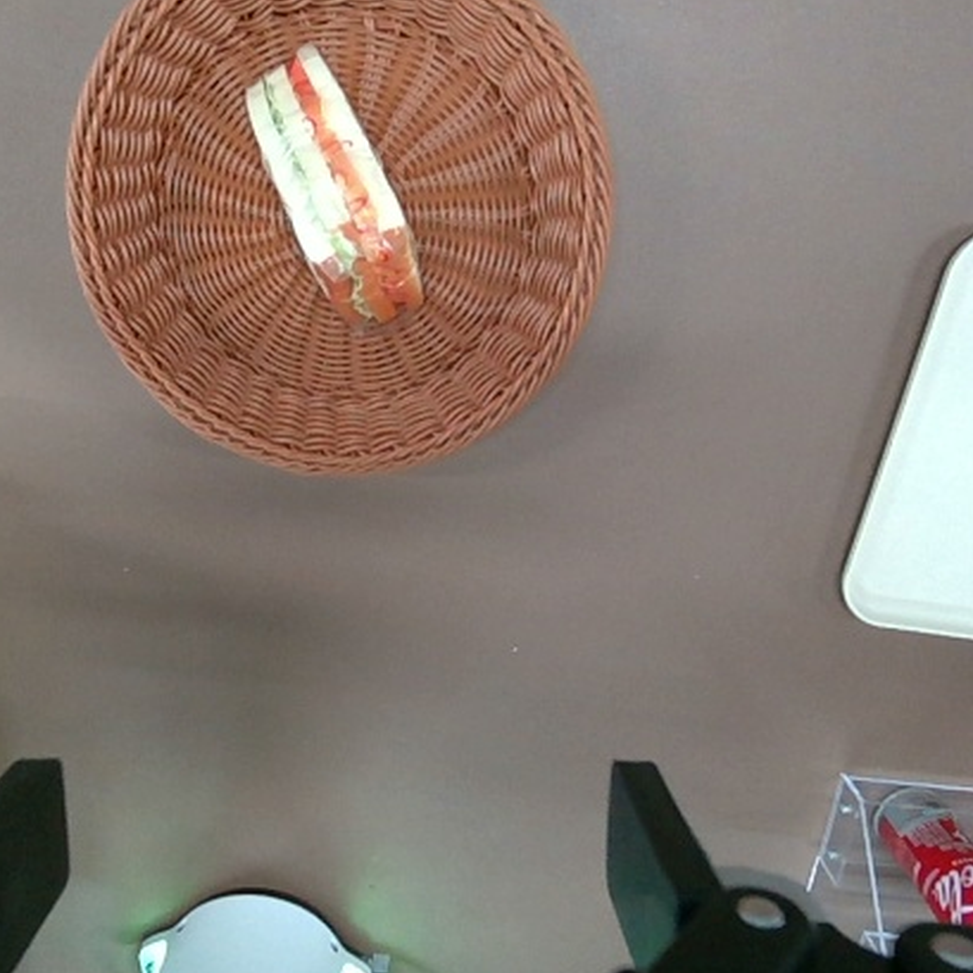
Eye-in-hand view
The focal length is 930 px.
Query: If this picture were projected onto a screen, which side would the basket near 170,250 be on for the audience in front: left or right?
Result: Left.
Query: Which side of the photo is the sandwich not on, right or left?
Result: Right.
